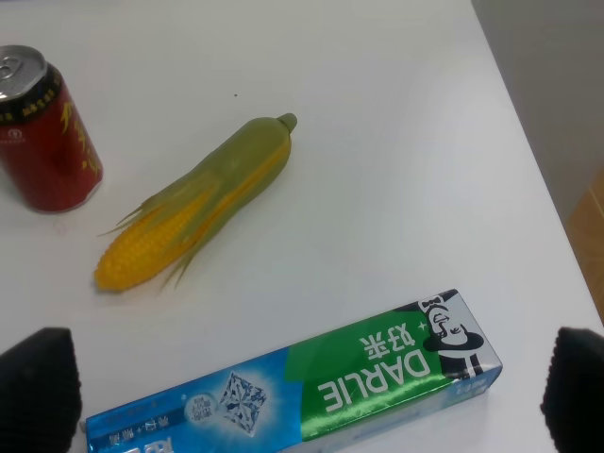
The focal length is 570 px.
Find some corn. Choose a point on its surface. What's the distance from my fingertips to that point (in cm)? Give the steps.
Where the fingertips would meet: at (315, 369), depth ≈ 12.0 cm
Corn: at (192, 206), depth ≈ 41.9 cm
Ahead = object depth − fingertip depth = 41.9 − 12.0 = 29.9 cm
Right of the fingertips ≈ -8.3 cm
Down from the fingertips ≈ -4.5 cm
Distance = √(ahead² + right² + down²) = √(29.9² + (-8.3)² + (-4.5)²) = 31.4 cm
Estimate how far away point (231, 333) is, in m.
0.405
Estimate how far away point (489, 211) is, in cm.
47.8
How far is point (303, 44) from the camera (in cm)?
61.2
